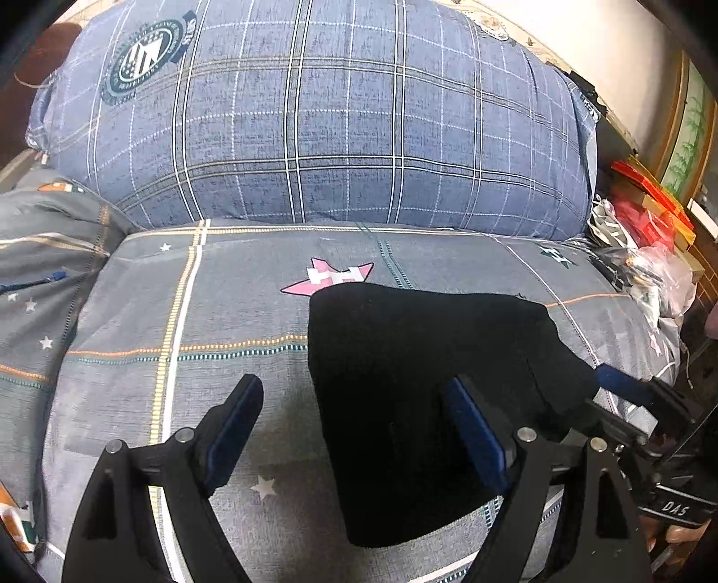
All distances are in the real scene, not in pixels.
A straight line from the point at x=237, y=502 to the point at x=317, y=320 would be 13.6 centimeters long.
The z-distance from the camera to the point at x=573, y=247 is 54.3 centimeters.
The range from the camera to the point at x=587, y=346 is 27.1 centimeters.
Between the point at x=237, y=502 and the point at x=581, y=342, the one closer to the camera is the point at x=237, y=502.
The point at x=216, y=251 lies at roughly 29.7 centimeters from the camera.
